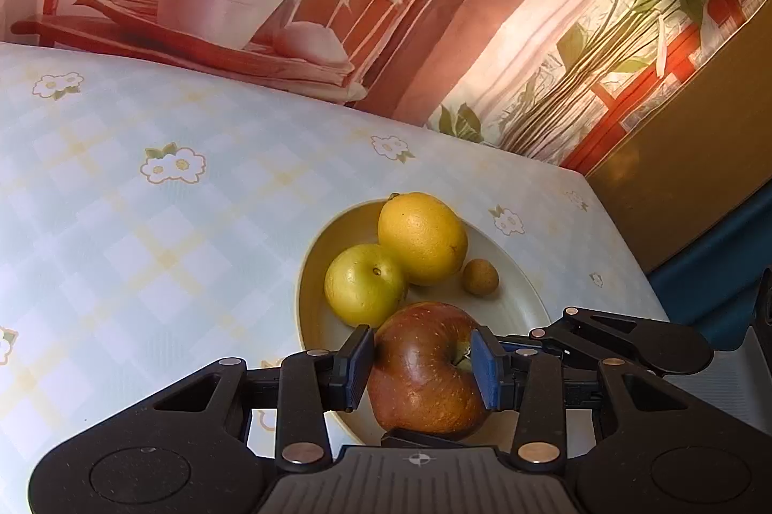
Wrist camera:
Input: If you traced a finger across the picture starting from its right side, would it hit the green apple near (364, 285) after the small brown fruit near (480, 276)?
A. yes B. no
Output: A
Input: Suppose you stand behind the camera facing the same way. Which shoulder, left or right, is the cream plate near (524, 301) closer to?
A. left B. right
Output: B
Input: Cropping away the lower part of the picture bit by bit, which of the green apple near (364, 285) or the large red apple near (423, 376) is the last to remain?
A. the green apple B. the large red apple
Output: A
Input: If the small brown fruit near (480, 276) and the green apple near (364, 285) were both pushed leftward across the camera's view, which of the green apple near (364, 285) or the small brown fruit near (480, 276) would be in the lead?
A. the small brown fruit B. the green apple
Output: B
